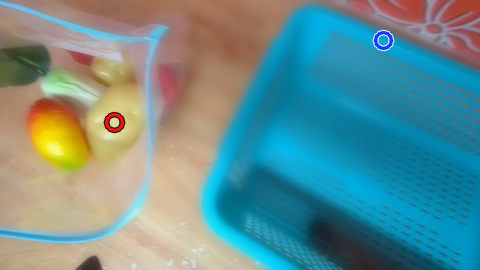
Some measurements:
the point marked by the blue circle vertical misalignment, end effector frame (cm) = up 3.5
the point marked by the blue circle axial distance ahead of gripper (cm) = 23.5
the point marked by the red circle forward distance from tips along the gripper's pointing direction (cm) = 18.2
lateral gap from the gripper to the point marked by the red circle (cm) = left 11.6
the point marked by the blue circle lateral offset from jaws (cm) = right 18.3
